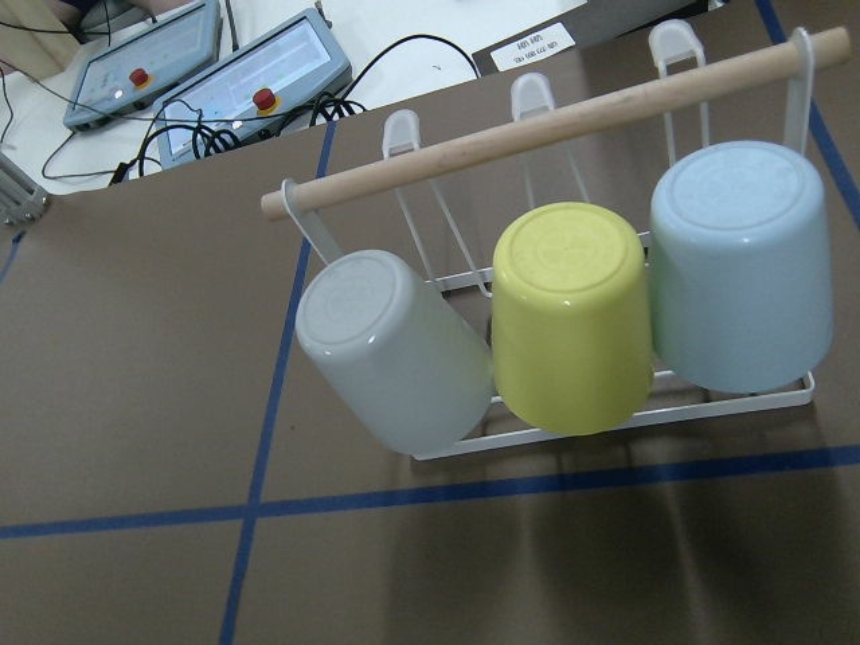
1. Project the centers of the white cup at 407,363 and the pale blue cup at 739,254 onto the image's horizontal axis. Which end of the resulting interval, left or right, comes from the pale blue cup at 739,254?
right
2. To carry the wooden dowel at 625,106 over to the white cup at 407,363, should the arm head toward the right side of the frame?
no
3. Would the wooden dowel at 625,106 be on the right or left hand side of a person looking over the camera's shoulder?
right
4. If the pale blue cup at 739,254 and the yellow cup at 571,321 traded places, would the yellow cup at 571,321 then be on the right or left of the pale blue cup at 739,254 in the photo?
right
